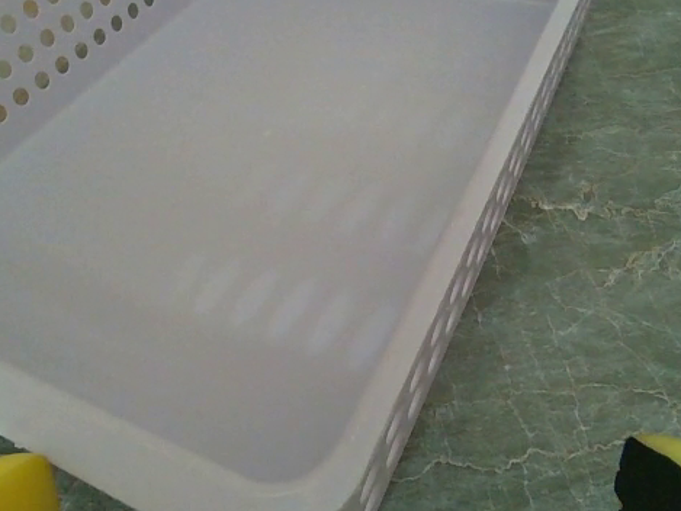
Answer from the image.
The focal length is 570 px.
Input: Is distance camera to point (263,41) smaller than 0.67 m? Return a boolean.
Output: True
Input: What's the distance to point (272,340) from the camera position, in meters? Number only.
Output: 0.198
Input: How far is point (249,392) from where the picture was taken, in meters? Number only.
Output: 0.187
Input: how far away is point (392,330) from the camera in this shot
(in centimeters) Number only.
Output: 19.6
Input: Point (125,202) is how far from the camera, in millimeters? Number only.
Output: 253
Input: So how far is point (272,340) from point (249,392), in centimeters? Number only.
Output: 2.0
